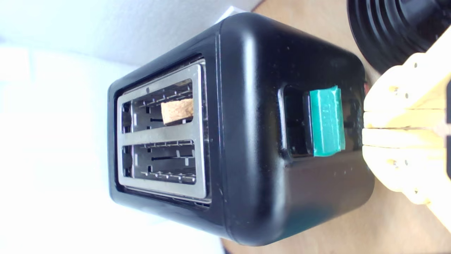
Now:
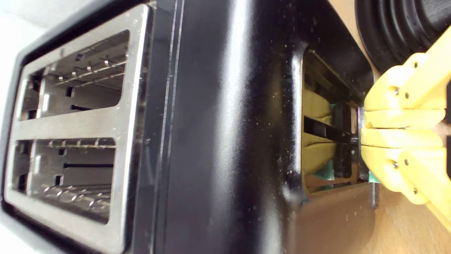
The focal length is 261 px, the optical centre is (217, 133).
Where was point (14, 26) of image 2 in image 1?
[116, 63]
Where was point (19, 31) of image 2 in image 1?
[120, 66]
